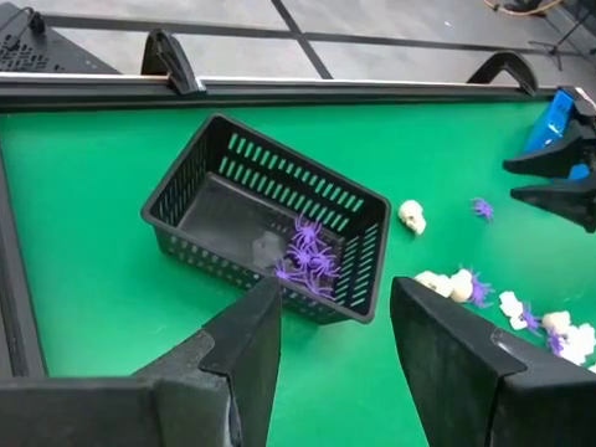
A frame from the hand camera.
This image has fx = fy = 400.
### Looking at this photo, what's the depth of the surface at (138, 62)? Answer in centimeters. No need to be exact.
roughly 150 cm

### I'd like the distance from the camera to the surface at (35, 194). Answer in centimeters. No need to be exact.
roughly 27 cm

### How far from the camera would you say the surface at (474, 390) is? Answer in centimeters. No need to be exact.
roughly 6 cm

